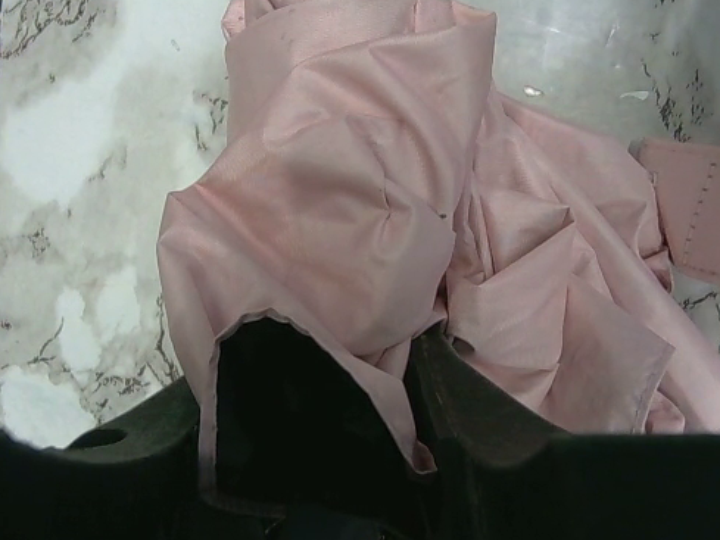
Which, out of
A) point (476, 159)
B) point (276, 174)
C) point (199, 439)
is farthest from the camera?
point (476, 159)

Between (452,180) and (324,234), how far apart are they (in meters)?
0.026

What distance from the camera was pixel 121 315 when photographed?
0.592 ft

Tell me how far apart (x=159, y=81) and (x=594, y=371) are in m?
0.134

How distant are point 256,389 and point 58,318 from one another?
0.121m

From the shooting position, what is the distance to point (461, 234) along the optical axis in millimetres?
125

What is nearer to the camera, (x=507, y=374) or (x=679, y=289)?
(x=507, y=374)

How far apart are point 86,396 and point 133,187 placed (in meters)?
0.073

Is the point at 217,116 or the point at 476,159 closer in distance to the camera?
the point at 476,159

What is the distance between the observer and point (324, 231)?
0.096 m

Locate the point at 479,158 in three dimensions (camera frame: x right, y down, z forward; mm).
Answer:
(27, -25, 130)

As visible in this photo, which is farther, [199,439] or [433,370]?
[433,370]

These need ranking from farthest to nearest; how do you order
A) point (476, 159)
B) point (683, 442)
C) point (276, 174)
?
1. point (476, 159)
2. point (276, 174)
3. point (683, 442)

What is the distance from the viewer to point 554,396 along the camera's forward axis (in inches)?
5.25

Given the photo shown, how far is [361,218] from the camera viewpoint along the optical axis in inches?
3.76

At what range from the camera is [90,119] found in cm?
16.5

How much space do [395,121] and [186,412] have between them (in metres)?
0.058

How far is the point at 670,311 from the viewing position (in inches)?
5.31

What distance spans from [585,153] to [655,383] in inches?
2.17

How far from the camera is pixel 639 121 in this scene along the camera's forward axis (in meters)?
0.144

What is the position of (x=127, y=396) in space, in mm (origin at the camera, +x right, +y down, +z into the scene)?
(-75, 41, 188)

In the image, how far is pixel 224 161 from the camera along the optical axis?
0.101 metres

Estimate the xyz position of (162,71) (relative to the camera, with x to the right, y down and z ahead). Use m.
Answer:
(-0.055, -0.055, 0.158)
